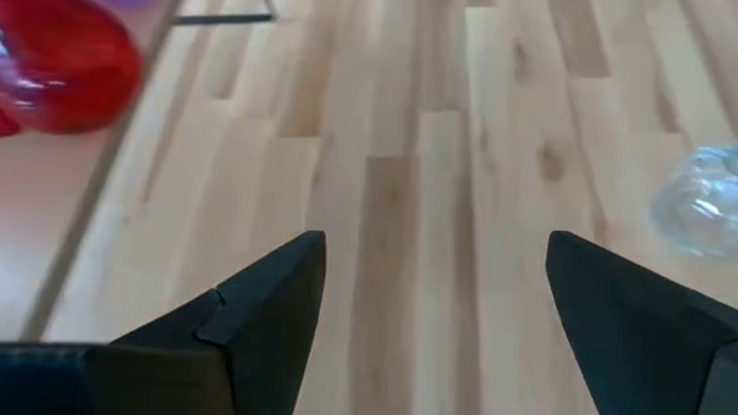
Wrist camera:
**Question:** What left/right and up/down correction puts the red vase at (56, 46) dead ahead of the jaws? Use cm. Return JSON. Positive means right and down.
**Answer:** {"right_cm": -16, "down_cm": -4}

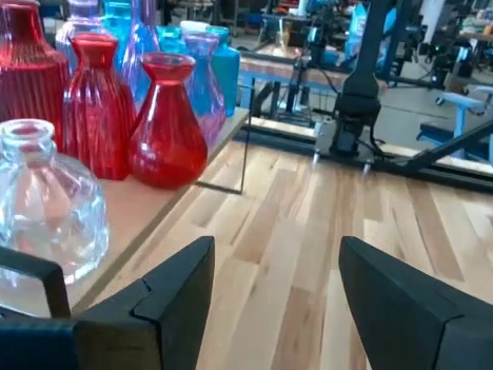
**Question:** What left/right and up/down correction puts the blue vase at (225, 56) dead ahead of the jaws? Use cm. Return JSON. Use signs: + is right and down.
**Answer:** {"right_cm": -4, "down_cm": -7}

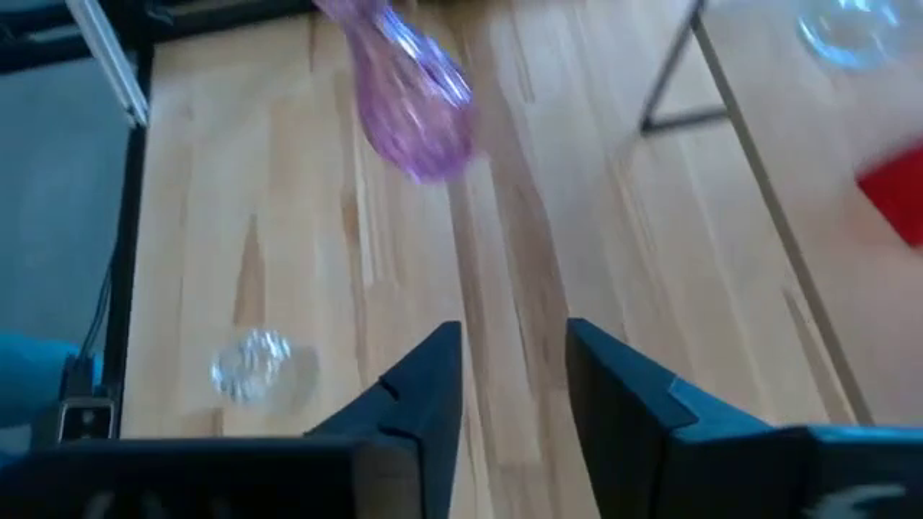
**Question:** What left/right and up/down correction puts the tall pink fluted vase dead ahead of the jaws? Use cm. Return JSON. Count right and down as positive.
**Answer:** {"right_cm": -4, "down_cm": -5}

